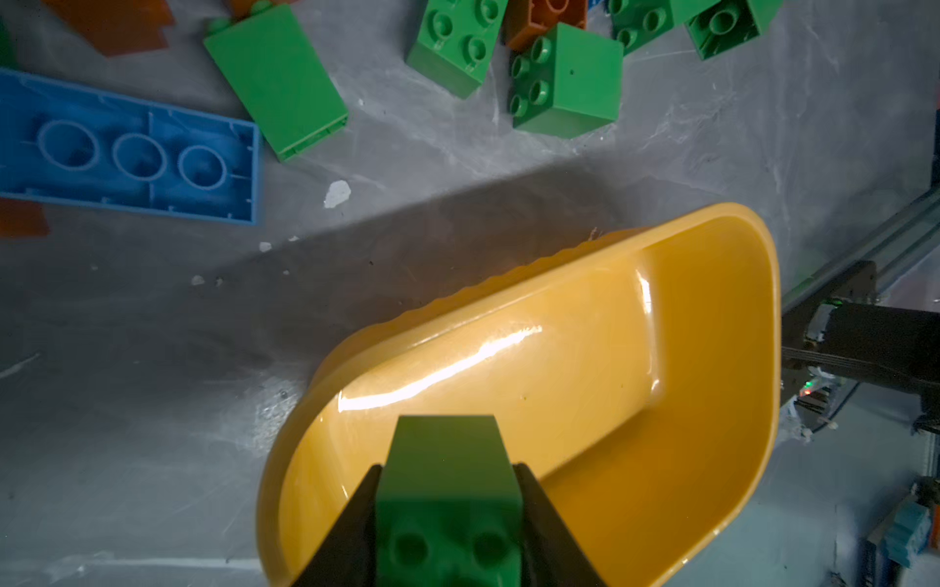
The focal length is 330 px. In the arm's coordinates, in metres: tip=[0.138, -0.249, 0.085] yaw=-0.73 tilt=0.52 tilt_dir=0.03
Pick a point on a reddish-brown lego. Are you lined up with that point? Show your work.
Reddish-brown lego: pixel (520, 23)
Going straight down, the gripper lands at: (393, 391)
Error right in the image ≈ 0.056 m
Error up in the image ≈ 0.158 m
Image right, in the arm's axes = (cos(yaw), sin(yaw)) = (cos(-0.73), sin(-0.73)) = (0.745, -0.667)
Image up, in the arm's axes = (-sin(yaw), cos(yaw)) = (0.667, 0.745)
Move = error right × image right + error up × image up = 0.056 × (0.745, -0.667) + 0.158 × (0.667, 0.745) = (0.147, 0.080) m
New position = tip + move = (0.138, -0.249) + (0.147, 0.080) = (0.285, -0.169) m
Distance to move = √(0.147² + 0.080²) = 0.167 m
Lined up (within 0.02 m)? 0.167 ≥ 0.02, so no
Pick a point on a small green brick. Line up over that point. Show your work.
Small green brick: pixel (448, 496)
Going straight down, the gripper lands at: (393, 391)
Error right in the image ≈ -0.011 m (measured in the arm's xy plane; from this camera angle, the point appears right of the landing spot)
Error up in the image ≈ 0.018 m (measured in the arm's xy plane; from this camera angle, the point appears below the landing spot)
Image right, in the arm's axes = (cos(yaw), sin(yaw)) = (cos(-0.73), sin(-0.73)) = (0.745, -0.667)
Image up, in the arm's axes = (-sin(yaw), cos(yaw)) = (0.667, 0.745)
Move = error right × image right + error up × image up = -0.011 × (0.745, -0.667) + 0.018 × (0.667, 0.745) = (0.004, 0.021) m
New position = tip + move = (0.138, -0.249) + (0.004, 0.021) = (0.142, -0.228) m
Distance to move = √(0.004² + 0.021²) = 0.021 m
Already lined up (within 0.02 m)? 0.021 ≥ 0.02, so no
